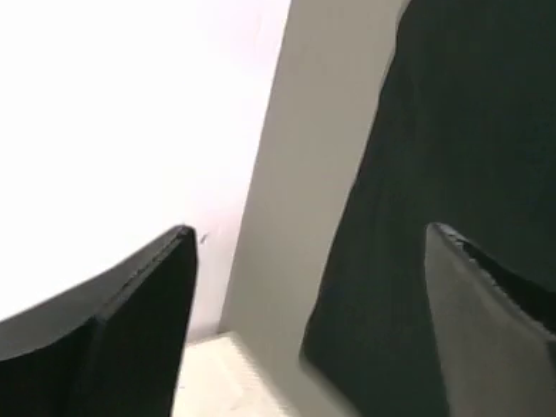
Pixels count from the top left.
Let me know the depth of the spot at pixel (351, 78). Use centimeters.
Roughly 39 cm.

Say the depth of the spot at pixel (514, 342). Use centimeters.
I'd estimate 8 cm.

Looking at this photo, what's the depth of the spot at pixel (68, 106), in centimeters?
I'd estimate 39 cm.

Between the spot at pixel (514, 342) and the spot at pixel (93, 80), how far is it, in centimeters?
They're about 36 cm apart.

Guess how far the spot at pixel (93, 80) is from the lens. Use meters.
Roughly 0.39 m from the viewpoint.

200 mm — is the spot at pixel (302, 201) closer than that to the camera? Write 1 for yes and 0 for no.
0

